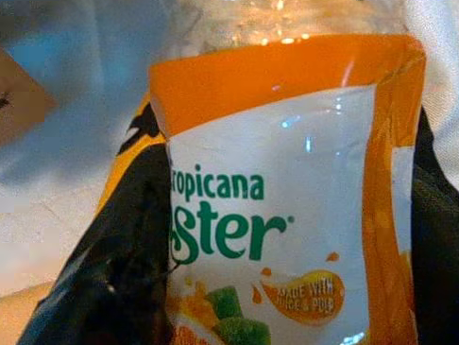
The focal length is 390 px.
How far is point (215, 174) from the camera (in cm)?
6.3
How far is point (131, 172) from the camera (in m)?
0.074
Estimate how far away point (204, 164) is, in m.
0.064
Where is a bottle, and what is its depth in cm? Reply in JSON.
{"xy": [288, 79], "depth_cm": 6.0}
